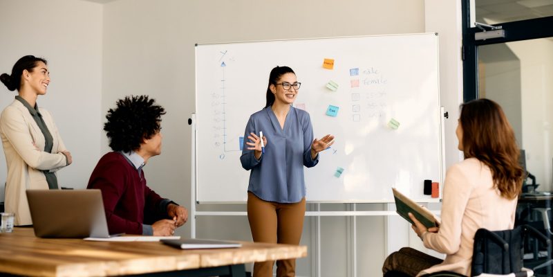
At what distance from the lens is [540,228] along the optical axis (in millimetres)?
4055

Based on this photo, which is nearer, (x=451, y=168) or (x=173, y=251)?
(x=173, y=251)

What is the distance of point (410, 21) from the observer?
15.0ft

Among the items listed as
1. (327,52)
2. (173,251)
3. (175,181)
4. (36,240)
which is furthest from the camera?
(175,181)

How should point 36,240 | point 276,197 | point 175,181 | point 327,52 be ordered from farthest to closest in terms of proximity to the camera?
1. point 175,181
2. point 327,52
3. point 276,197
4. point 36,240

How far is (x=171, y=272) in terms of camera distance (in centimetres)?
166

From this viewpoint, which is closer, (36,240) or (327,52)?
(36,240)

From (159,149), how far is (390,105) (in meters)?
2.05

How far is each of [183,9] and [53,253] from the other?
4368 mm

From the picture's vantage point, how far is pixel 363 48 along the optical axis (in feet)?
14.1

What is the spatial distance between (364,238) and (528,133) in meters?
1.39

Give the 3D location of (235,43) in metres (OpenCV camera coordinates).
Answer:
(-0.30, -0.68, 4.53)

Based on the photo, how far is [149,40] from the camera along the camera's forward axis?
5.98 meters

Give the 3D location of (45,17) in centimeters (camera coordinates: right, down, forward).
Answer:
(-219, -115, 598)

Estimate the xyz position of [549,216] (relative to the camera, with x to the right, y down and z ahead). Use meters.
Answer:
(1.75, 0.50, 4.02)

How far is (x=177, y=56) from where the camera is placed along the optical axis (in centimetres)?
576

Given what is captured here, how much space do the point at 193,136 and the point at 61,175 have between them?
6.71 feet

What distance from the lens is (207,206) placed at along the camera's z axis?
5445mm

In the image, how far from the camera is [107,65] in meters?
6.31

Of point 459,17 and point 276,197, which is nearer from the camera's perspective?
point 276,197

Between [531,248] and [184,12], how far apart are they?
3.55m

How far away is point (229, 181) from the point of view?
4500 millimetres

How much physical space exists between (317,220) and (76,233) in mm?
2986
